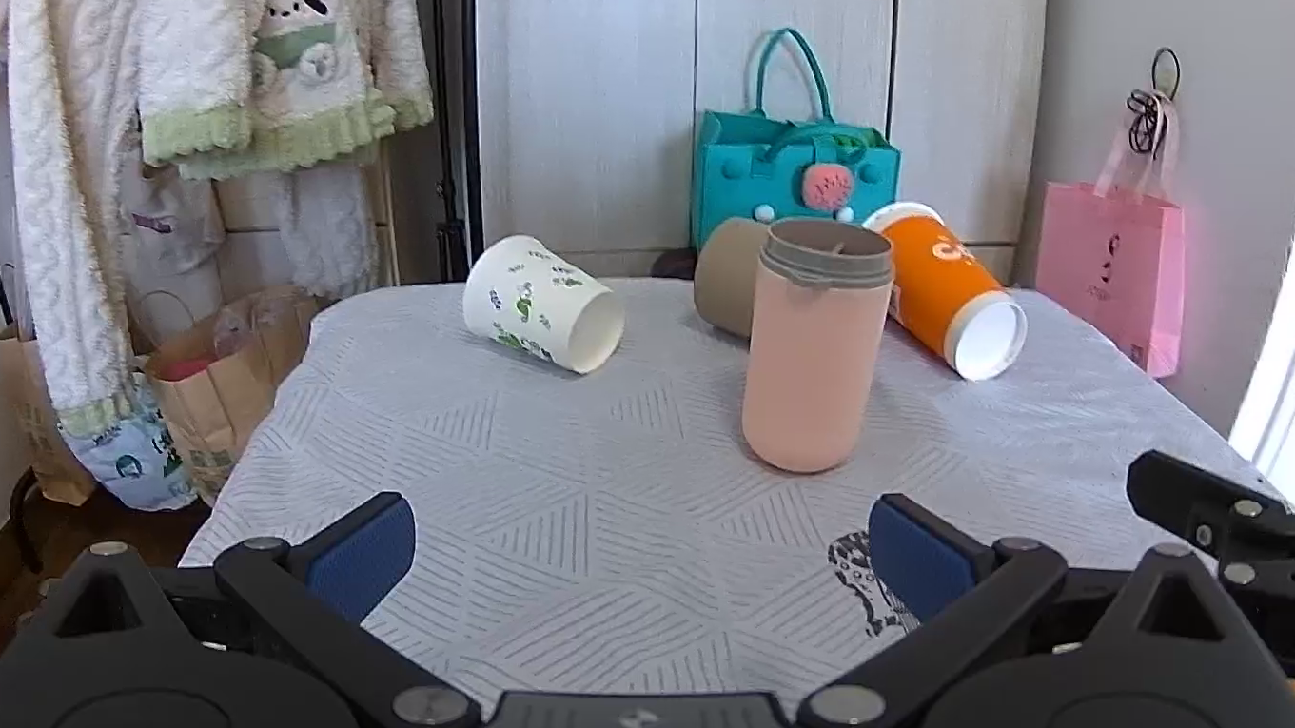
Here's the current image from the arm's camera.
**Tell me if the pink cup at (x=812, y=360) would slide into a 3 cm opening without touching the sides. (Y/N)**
N.

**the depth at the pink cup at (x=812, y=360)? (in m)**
0.308

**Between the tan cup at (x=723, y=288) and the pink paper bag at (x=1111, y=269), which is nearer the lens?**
tan cup

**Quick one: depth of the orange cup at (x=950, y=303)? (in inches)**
16.7

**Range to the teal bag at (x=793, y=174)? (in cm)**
95.2

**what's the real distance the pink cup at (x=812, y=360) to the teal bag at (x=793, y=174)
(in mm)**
698

